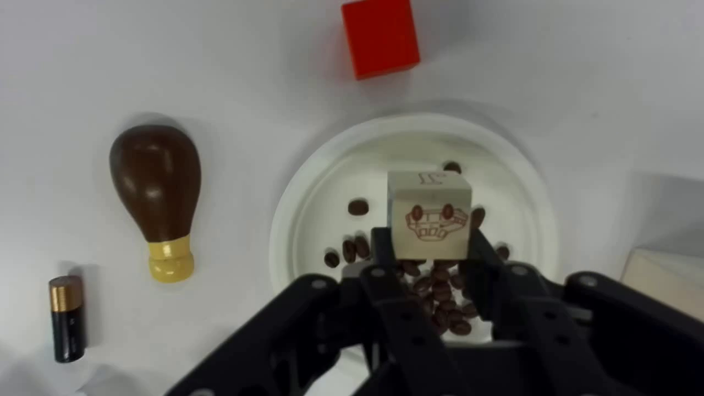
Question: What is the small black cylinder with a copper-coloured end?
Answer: A battery

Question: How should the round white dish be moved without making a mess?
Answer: Keep it level and move slowly

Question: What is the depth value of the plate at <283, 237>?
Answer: 8.4 inches

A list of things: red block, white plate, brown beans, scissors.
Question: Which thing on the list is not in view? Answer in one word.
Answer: Scissors

